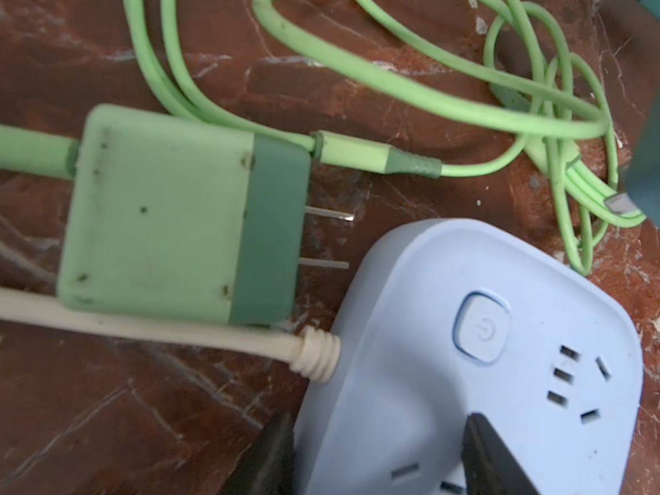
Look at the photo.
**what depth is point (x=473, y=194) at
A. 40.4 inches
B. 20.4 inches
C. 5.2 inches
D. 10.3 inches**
C.

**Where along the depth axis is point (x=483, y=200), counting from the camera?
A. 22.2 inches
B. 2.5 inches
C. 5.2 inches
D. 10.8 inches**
C.

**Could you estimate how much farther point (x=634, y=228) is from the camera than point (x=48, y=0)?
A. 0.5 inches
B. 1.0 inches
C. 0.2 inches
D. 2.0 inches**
D.

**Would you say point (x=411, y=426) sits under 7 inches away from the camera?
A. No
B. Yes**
B.

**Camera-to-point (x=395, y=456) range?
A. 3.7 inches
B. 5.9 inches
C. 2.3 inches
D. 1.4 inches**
A.

